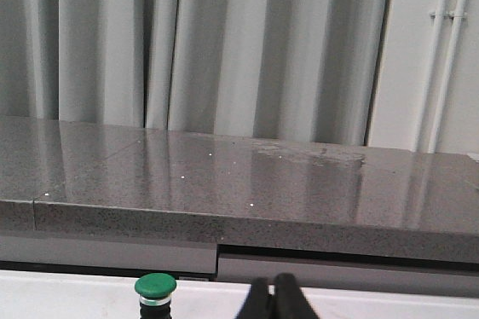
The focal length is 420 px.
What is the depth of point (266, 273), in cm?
57.1
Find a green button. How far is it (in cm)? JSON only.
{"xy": [157, 284], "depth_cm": 39.9}
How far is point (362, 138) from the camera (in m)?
1.165
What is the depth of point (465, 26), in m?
1.061
